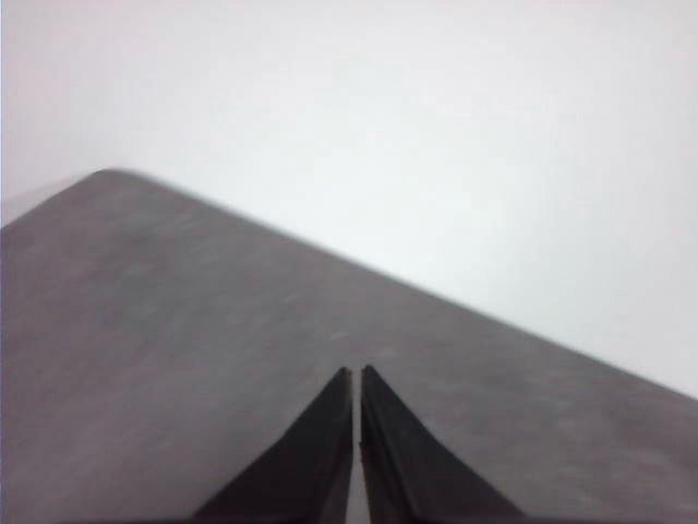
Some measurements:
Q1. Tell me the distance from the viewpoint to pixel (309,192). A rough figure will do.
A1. 713 mm

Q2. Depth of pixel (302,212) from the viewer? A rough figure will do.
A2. 727 mm

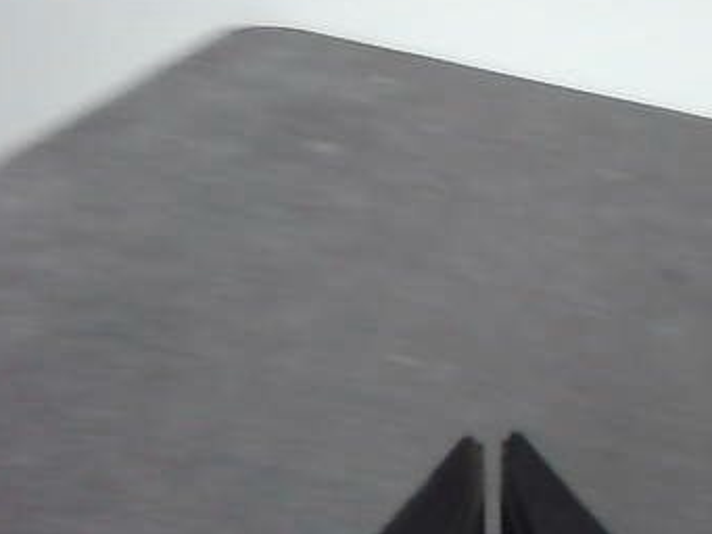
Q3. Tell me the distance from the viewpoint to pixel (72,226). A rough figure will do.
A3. 449 mm

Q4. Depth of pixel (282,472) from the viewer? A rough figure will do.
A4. 323 mm

